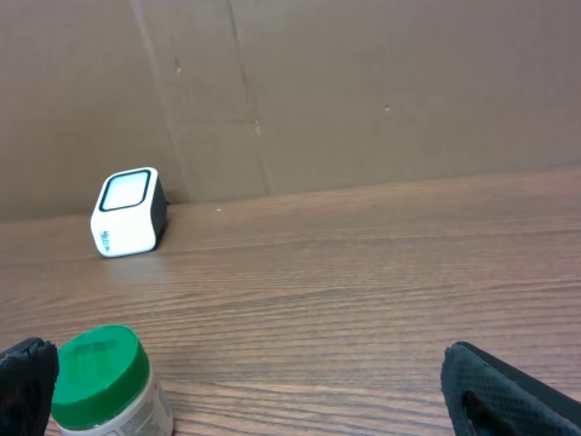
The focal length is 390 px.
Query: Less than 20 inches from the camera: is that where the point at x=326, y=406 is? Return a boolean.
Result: True
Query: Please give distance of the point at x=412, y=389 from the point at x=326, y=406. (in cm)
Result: 6.4 centimetres
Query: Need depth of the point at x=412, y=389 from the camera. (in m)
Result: 0.296 metres
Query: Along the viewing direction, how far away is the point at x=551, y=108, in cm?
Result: 55.0 centimetres
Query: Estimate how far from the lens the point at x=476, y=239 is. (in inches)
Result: 18.0 inches
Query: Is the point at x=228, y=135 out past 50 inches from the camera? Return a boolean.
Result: False
